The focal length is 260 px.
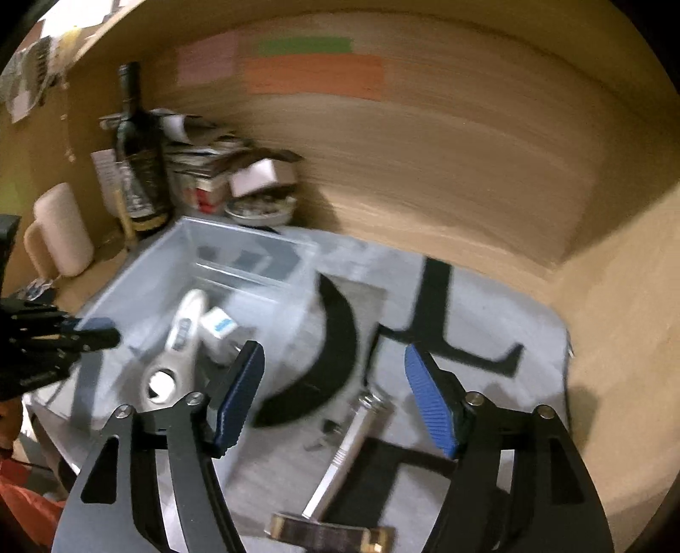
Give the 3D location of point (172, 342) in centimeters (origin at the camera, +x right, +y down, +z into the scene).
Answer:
(-14.5, 5.4, 20.0)

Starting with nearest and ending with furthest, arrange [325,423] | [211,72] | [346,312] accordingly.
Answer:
[325,423]
[346,312]
[211,72]

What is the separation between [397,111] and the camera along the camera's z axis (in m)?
0.27

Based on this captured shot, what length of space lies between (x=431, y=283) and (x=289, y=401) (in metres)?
0.22

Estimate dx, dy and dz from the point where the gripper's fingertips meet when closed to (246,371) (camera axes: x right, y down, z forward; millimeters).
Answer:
(-33, -4, -40)

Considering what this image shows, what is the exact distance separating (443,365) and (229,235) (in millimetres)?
249

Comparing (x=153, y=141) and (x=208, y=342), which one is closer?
(x=208, y=342)

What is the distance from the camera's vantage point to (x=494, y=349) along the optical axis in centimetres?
24.6

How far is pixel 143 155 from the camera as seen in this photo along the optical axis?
0.24m

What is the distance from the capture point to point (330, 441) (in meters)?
0.18

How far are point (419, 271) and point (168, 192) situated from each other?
0.37 m

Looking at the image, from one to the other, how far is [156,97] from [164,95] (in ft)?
0.11

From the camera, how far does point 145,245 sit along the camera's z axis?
30.3 centimetres

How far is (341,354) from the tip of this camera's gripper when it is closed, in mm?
113

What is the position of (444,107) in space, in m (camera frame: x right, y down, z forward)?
(0.135, -0.214, 0.247)

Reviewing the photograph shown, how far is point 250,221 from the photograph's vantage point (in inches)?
13.20

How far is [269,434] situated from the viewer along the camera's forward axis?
0.579ft

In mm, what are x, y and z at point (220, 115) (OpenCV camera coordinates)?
(-194, -285, 353)

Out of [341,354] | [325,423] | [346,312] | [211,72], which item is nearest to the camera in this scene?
[325,423]

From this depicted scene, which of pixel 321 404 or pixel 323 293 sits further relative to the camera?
pixel 323 293

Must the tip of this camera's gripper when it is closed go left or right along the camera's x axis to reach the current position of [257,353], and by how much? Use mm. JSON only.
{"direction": "left", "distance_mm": 33}

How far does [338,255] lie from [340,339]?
124 millimetres

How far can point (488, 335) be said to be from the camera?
0.26 meters

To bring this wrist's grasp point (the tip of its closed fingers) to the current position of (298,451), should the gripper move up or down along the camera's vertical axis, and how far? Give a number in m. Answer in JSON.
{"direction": "down", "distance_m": 0.092}

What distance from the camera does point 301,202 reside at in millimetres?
409

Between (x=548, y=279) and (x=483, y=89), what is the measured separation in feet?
0.95

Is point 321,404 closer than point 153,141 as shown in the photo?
Yes
